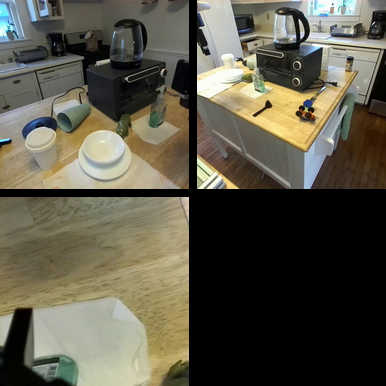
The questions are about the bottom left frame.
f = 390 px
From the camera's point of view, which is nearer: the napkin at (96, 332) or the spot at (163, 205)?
The spot at (163, 205)

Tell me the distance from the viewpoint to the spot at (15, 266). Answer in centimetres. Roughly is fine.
42 cm

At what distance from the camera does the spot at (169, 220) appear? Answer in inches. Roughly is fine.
15 in

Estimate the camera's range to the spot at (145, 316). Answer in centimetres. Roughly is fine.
43 cm

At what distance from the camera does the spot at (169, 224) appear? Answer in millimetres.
389 mm

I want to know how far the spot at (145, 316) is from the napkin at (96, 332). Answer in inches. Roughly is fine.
2 in

